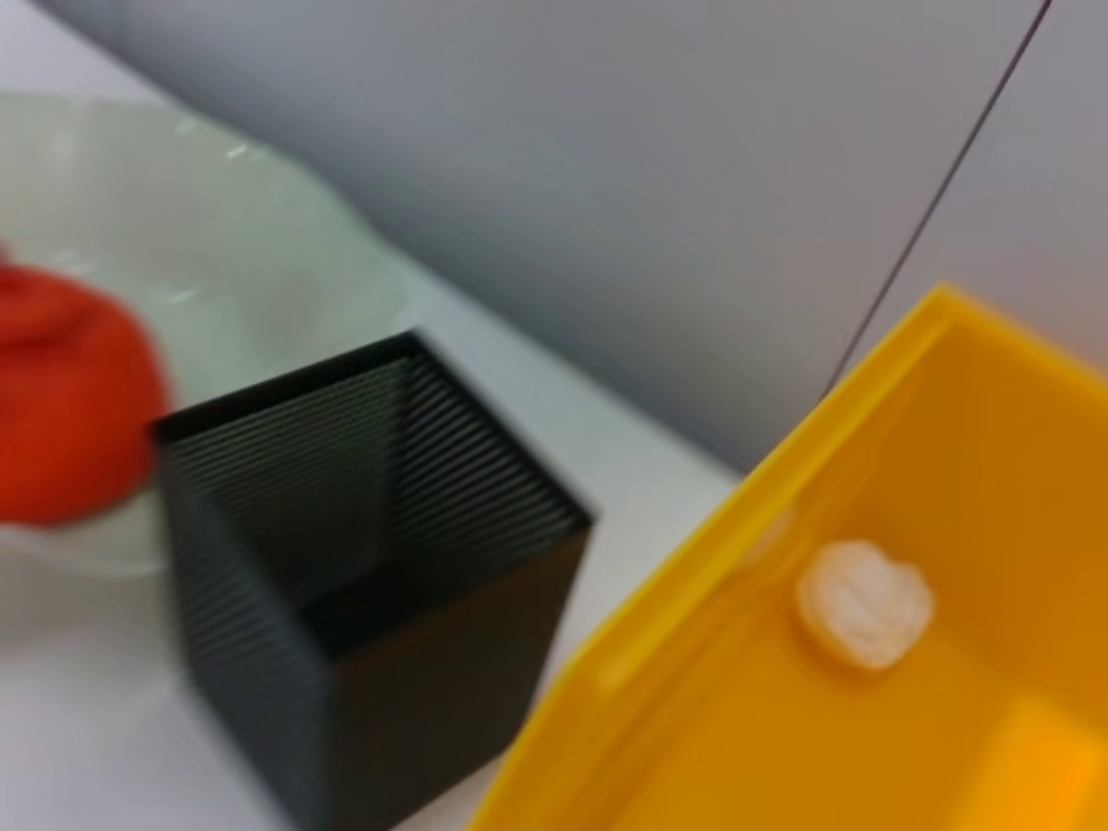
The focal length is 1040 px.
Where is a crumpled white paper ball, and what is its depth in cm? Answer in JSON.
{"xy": [864, 599], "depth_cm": 34.4}
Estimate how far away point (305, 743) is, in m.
0.23
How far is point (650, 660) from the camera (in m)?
0.21
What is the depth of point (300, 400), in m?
0.24
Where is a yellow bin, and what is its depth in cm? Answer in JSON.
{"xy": [727, 695], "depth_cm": 32.8}
